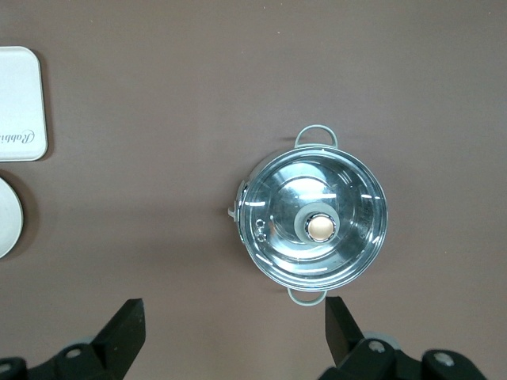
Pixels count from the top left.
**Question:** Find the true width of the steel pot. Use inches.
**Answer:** 9.5

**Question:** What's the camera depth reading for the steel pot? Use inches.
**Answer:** 18.0

